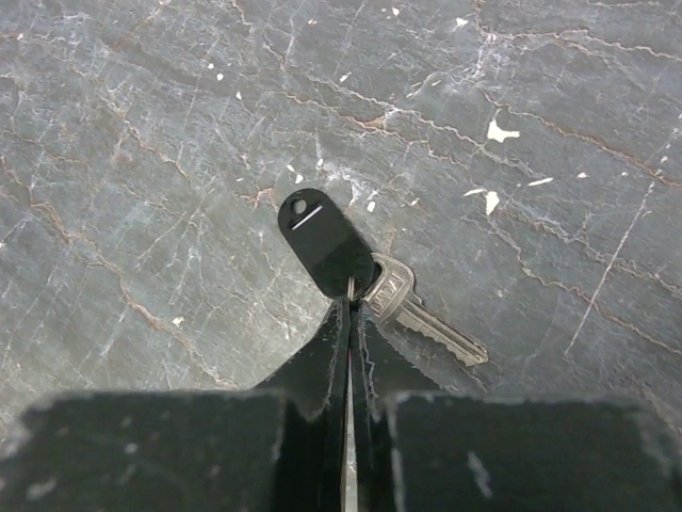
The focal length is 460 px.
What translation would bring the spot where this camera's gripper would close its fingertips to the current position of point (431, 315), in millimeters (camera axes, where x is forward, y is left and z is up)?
(7, -28, -3)

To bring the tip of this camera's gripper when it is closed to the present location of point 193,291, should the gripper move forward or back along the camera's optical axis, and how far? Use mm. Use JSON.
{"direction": "forward", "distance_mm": 36}

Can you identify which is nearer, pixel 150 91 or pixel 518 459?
pixel 518 459

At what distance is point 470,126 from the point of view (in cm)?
16.3

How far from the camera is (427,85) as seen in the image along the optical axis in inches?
6.68

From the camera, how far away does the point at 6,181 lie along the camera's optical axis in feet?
0.732

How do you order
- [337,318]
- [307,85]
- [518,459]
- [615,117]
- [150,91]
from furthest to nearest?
[150,91], [307,85], [615,117], [337,318], [518,459]

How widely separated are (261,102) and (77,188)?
0.310 feet

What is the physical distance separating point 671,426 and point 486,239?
0.078 m

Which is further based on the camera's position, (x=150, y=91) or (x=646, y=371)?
(x=150, y=91)

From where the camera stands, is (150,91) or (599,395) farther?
(150,91)

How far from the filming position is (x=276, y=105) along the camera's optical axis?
0.613 ft

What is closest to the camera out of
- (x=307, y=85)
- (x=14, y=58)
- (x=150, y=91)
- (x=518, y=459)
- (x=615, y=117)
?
(x=518, y=459)

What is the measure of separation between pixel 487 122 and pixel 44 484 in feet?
0.530

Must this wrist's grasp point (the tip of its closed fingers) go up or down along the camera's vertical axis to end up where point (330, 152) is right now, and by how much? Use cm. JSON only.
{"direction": "up", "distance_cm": 5.7}

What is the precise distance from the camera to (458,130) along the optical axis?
0.164m

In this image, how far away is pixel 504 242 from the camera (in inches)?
6.05

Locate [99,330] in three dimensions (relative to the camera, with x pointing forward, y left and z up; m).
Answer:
(0.195, 0.101, -0.031)

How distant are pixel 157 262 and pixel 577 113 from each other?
0.553 feet

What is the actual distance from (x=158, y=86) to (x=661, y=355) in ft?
0.716

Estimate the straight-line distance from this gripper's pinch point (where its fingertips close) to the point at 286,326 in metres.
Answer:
0.034

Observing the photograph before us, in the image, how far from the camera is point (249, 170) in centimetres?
18.6

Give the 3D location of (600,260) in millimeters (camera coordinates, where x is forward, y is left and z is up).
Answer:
(144, -83, -2)

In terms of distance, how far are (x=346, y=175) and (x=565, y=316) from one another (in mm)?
90

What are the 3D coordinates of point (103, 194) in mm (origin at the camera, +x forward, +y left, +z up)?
(205, 104, 27)

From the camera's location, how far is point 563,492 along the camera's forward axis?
1.15 inches

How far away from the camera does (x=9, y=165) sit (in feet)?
0.736
